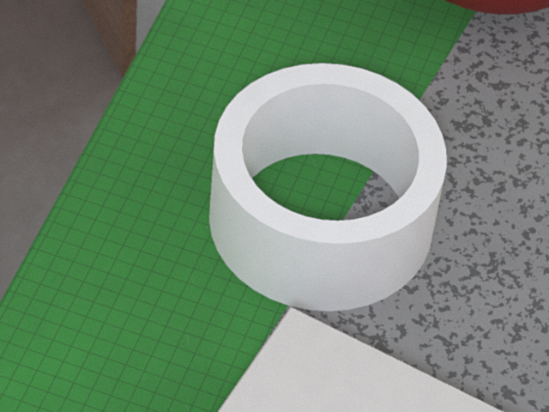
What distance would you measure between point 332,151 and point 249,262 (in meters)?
0.085

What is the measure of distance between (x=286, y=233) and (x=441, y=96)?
0.151m

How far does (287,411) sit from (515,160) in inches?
8.05

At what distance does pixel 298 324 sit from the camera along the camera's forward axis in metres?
0.879

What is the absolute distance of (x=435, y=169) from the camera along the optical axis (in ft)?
3.038

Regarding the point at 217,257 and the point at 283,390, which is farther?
the point at 217,257

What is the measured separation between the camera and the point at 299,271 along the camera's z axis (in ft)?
3.004

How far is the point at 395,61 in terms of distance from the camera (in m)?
1.029

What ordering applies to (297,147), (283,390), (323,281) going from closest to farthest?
1. (283,390)
2. (323,281)
3. (297,147)

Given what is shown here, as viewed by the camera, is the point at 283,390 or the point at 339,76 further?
the point at 339,76

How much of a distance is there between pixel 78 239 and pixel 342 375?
5.96 inches

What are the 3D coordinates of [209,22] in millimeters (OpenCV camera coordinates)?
(-31, -87, 1036)

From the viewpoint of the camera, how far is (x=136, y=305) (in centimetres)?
93.1

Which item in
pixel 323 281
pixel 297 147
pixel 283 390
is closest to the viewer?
pixel 283 390

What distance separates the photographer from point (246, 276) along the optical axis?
938 millimetres

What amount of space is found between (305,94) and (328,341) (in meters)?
0.132

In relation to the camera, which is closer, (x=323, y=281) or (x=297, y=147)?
(x=323, y=281)

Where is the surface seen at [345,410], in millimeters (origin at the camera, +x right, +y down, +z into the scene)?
(28, 80, 854)

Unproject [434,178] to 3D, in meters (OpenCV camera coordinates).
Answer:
(0.068, -0.012, 0.923)

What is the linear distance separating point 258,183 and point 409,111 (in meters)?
0.079

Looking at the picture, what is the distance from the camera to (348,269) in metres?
0.913

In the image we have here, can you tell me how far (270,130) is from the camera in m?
0.963

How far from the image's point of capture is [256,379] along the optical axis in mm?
861
